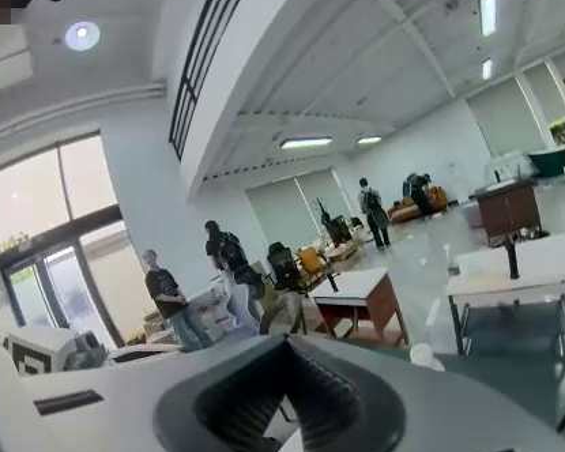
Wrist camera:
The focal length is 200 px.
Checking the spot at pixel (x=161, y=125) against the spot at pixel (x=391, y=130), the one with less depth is the spot at pixel (x=161, y=125).
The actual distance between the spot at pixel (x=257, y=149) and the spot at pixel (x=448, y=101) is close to 4.72 m.
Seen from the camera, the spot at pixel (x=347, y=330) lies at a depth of 1.95 m.
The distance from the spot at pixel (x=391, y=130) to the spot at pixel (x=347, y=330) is 5.13 m.
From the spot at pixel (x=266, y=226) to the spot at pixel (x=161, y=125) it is 3.19 m.
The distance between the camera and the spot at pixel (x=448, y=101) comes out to 3.73 m.
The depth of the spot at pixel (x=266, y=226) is 4.65 m.
